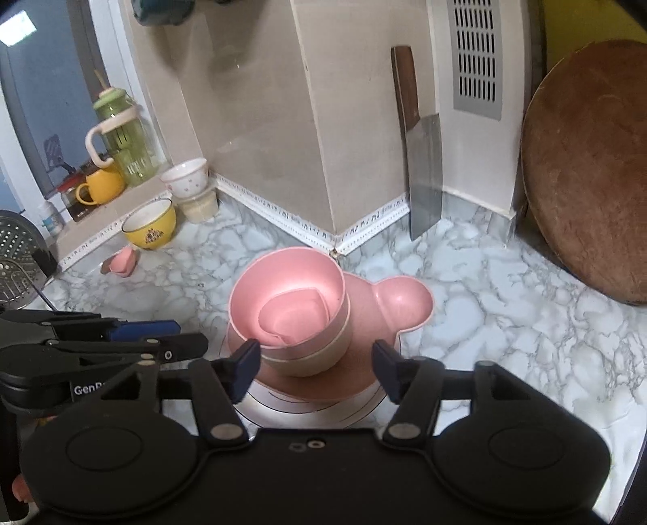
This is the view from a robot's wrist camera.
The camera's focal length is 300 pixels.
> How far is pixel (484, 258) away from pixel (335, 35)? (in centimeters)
Around 37.6 centimeters.
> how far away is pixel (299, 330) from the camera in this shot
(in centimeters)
Estimated at 30.1 centimeters.
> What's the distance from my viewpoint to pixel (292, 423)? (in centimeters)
Close to 27.3 centimeters.
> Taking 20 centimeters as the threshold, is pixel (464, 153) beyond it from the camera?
yes
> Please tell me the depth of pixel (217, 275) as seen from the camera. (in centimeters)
Its depth is about 49.6 centimeters.
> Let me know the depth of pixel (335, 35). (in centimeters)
I'd estimate 24.3 centimeters.
